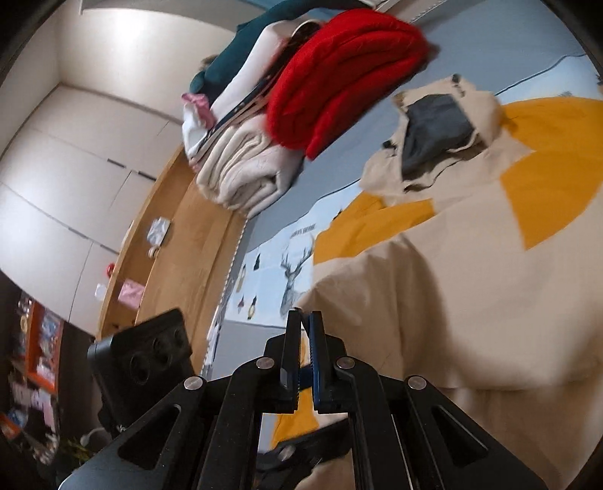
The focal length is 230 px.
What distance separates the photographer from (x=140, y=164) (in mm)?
1095

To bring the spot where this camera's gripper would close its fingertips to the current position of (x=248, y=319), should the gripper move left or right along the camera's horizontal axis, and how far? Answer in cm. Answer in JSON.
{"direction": "left", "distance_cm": 16.5}

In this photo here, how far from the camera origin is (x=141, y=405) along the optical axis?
3.38 inches

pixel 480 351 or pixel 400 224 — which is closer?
pixel 480 351

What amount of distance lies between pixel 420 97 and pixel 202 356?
1290 mm

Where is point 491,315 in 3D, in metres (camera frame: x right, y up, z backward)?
(0.143, -0.045, -0.128)

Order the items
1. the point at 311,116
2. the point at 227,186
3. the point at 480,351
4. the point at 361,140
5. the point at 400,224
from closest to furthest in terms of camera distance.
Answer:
the point at 480,351
the point at 400,224
the point at 361,140
the point at 311,116
the point at 227,186

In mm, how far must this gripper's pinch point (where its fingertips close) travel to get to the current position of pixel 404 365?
109

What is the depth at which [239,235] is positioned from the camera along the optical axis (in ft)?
4.072

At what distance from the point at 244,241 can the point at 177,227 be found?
0.366 metres

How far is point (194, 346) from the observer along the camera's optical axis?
1.012m

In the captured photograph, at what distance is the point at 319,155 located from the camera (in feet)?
2.356

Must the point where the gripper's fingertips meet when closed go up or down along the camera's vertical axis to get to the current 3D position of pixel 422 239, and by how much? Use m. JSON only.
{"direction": "up", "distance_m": 0.052}

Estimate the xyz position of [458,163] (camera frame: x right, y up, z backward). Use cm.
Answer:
(19.9, 11.8, -23.1)

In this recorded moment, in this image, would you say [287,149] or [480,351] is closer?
[480,351]

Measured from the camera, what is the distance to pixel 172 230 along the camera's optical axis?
106.2 cm

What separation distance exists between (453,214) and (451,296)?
8.3 centimetres

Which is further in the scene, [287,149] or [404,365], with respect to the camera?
[287,149]

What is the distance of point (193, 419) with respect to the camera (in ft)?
0.159

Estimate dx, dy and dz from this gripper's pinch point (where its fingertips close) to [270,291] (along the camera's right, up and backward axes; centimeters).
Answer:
(-8.9, -6.2, -50.5)

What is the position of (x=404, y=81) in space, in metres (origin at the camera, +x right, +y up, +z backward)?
(0.263, 0.445, -0.425)

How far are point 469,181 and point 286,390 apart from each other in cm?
28.0

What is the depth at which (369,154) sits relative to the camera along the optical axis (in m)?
0.462

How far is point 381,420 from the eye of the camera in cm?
4.9

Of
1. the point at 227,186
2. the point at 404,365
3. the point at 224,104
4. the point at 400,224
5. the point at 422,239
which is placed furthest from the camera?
the point at 227,186

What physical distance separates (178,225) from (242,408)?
1.217 m

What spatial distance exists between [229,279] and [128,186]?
0.839 meters
